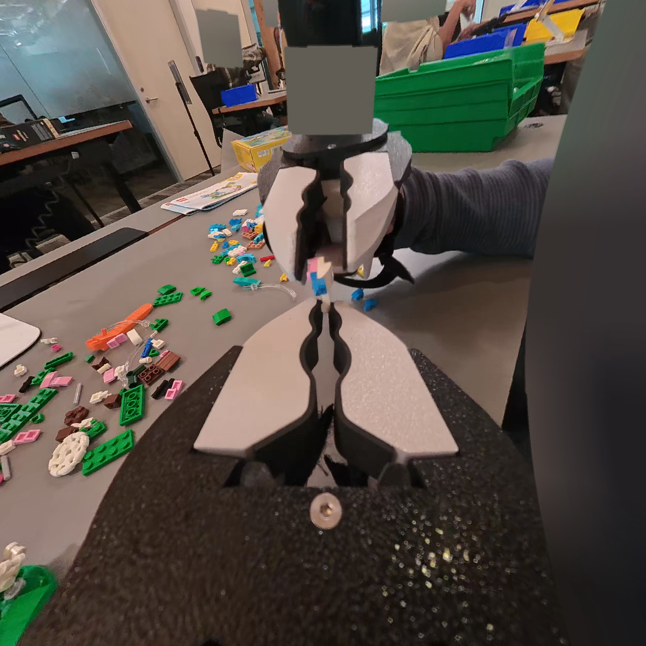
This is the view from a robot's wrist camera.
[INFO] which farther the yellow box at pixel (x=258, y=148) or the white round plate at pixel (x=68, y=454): The yellow box
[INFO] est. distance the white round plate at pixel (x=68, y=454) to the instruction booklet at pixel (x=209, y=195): 55.0 cm
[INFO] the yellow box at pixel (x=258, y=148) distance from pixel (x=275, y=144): 4.1 cm
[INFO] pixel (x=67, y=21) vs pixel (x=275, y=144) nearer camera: Pixel (x=275, y=144)
